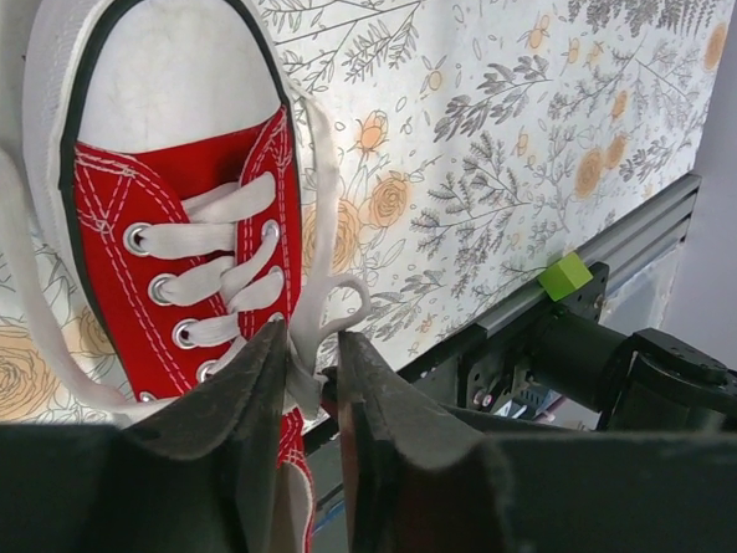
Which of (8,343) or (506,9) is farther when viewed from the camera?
(506,9)

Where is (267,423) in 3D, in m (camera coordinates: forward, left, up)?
(0.094, 0.018, -0.026)

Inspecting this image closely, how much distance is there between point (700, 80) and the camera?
20.51 inches

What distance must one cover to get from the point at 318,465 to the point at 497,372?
6.49 inches

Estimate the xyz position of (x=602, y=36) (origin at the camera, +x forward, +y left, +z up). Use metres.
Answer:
(0.373, -0.157, 0.162)

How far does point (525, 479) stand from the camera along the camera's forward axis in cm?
3.2

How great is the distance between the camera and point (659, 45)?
0.437 meters

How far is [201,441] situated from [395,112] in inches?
8.66

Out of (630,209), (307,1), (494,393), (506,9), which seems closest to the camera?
(307,1)

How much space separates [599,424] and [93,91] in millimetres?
397

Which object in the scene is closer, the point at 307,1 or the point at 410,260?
the point at 307,1

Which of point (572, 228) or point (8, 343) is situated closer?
point (8, 343)

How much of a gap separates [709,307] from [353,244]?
22.60 inches

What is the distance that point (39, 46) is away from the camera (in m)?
0.129

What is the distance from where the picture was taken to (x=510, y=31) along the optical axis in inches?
11.92

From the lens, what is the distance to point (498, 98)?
0.317 meters

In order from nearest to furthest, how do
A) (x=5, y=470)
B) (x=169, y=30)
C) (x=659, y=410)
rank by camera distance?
(x=5, y=470), (x=169, y=30), (x=659, y=410)

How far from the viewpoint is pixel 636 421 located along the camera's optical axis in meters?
0.366

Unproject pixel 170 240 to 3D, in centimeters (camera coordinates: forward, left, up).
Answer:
(14.7, 5.6, 1.0)

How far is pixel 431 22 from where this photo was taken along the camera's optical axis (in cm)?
25.9

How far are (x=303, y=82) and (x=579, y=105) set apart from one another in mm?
241

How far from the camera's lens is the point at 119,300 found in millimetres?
148

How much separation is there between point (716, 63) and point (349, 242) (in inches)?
18.44
